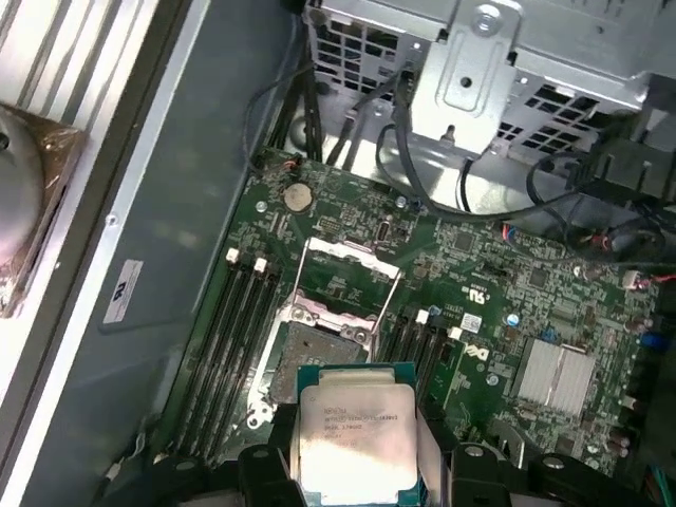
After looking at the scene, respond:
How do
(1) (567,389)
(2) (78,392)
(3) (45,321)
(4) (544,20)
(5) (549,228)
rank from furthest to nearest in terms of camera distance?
(5) (549,228) > (1) (567,389) > (4) (544,20) > (2) (78,392) > (3) (45,321)

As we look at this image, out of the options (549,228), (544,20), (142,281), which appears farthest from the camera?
(549,228)

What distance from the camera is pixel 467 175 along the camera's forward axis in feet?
1.037

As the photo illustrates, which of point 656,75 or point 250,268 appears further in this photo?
point 250,268

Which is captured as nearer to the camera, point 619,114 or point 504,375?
point 619,114

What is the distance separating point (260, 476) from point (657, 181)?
24.8 cm

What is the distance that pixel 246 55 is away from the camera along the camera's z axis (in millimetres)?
236

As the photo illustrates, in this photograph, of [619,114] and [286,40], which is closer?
[619,114]

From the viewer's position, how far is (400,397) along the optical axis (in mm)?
159

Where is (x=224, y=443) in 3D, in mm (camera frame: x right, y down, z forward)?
(-78, 130, 293)

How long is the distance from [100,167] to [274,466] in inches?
4.84

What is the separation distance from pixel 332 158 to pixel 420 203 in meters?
0.080

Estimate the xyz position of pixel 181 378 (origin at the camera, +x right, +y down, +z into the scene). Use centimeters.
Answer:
(-10.9, 8.5, 29.6)

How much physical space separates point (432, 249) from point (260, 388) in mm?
156

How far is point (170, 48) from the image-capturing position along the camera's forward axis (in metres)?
0.158

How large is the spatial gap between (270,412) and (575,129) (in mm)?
275

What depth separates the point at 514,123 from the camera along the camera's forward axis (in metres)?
0.284

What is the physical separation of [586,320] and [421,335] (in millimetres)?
117

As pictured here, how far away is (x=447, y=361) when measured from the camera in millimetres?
275

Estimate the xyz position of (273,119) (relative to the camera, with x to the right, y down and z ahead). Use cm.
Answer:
(-4.8, -10.7, 32.4)

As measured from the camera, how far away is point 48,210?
12.76 inches

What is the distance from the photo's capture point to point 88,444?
0.697 feet

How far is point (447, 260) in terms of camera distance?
30.0cm
